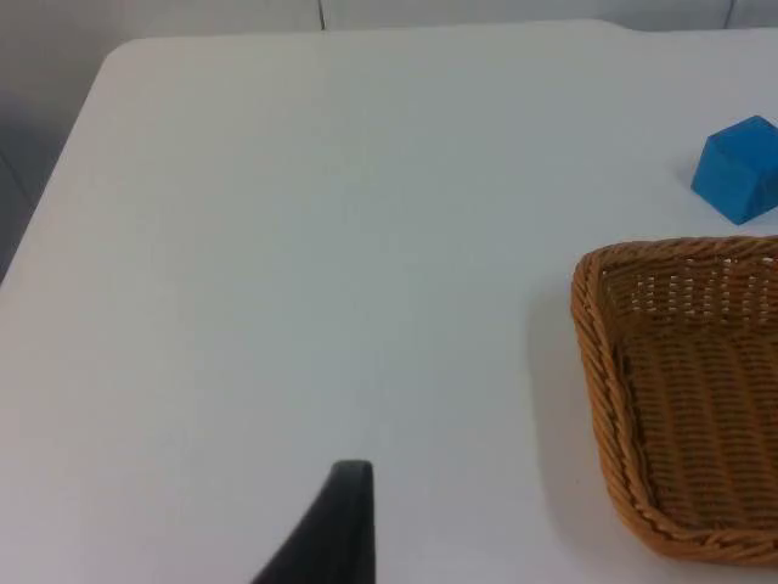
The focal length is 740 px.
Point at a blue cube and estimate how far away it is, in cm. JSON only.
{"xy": [738, 168], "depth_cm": 51.9}
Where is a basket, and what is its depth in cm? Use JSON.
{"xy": [596, 353], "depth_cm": 40.2}
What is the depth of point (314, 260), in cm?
54.1
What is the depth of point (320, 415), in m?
0.454
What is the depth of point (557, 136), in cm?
62.0
